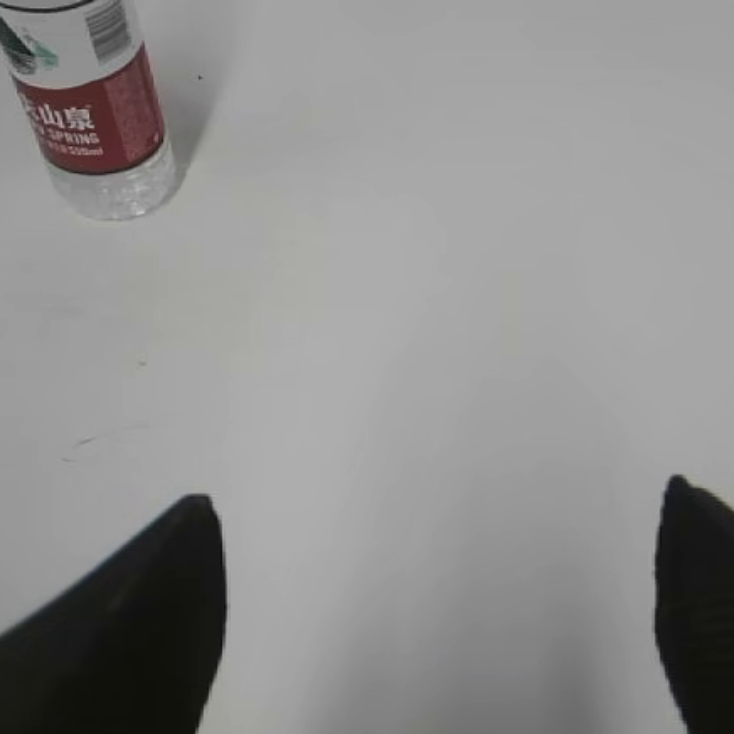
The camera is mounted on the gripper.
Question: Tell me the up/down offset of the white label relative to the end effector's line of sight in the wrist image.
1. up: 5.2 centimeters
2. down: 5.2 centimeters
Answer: 1. up: 5.2 centimeters

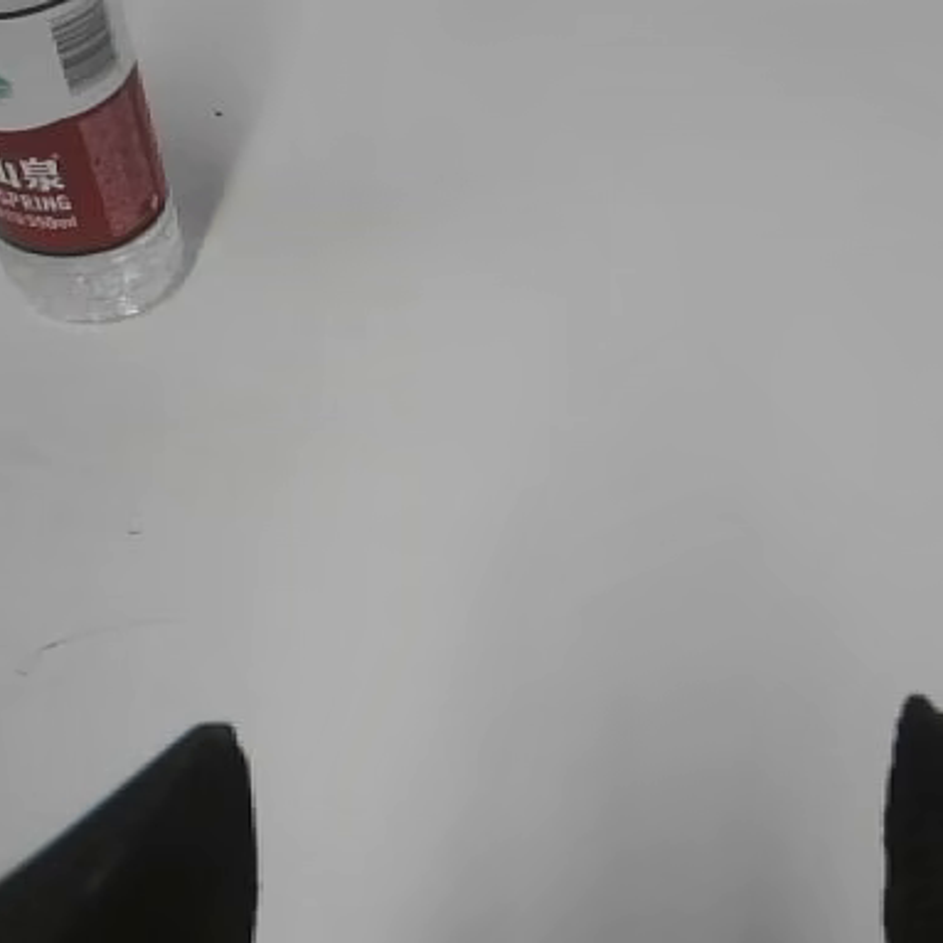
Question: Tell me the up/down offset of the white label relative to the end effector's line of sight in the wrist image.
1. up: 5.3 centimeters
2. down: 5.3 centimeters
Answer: 1. up: 5.3 centimeters

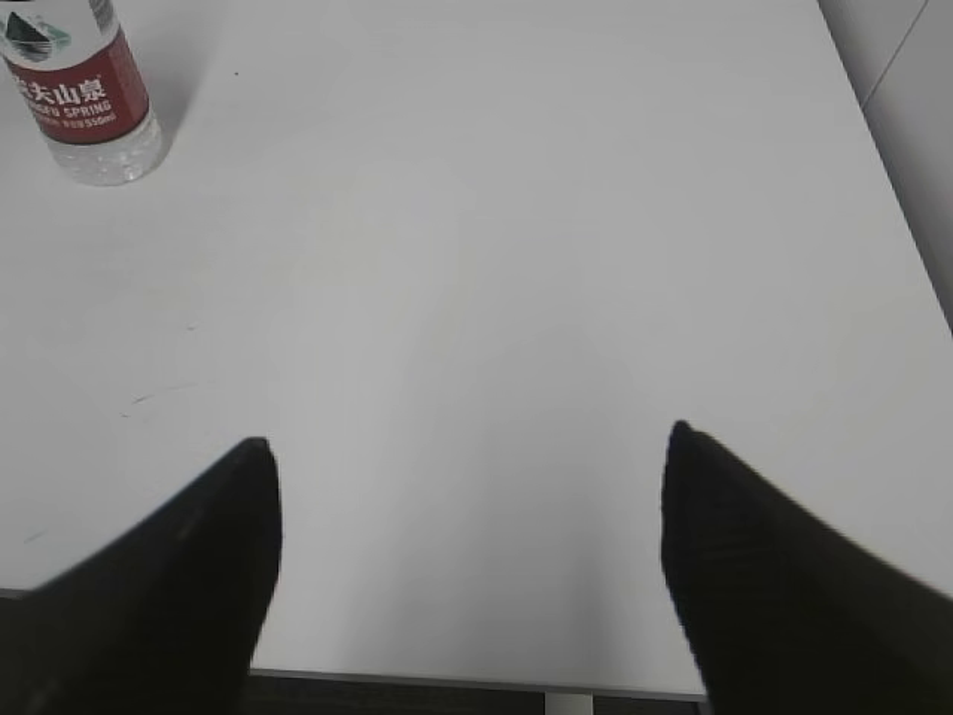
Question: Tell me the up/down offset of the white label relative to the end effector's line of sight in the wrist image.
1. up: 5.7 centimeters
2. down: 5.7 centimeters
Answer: 1. up: 5.7 centimeters

